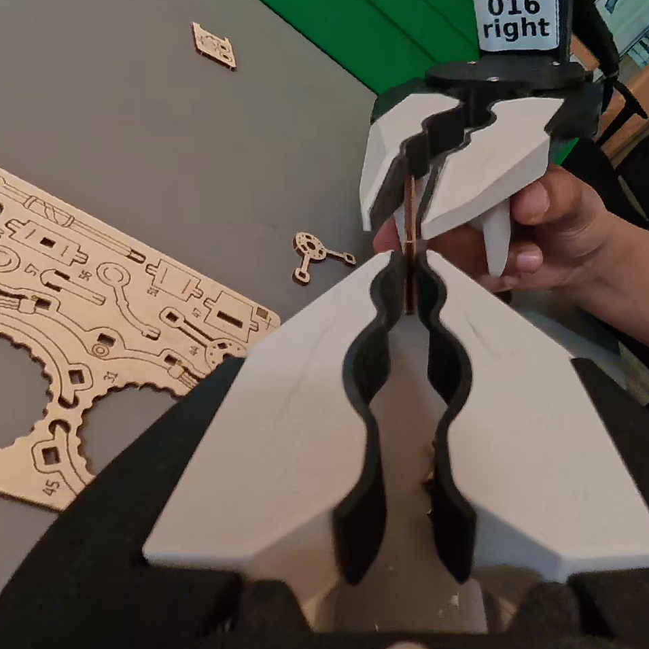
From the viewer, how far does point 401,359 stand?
0.243 meters

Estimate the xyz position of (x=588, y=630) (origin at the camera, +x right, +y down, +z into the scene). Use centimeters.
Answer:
(2.9, 3.3, 5.6)

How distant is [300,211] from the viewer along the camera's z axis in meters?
0.266

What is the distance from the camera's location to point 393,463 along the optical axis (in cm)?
20.3

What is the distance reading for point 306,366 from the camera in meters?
0.095

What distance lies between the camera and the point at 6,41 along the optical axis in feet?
0.726

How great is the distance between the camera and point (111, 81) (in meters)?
0.243

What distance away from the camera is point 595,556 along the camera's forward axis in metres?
0.061

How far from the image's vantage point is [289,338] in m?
0.102

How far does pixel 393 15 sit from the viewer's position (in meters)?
0.375
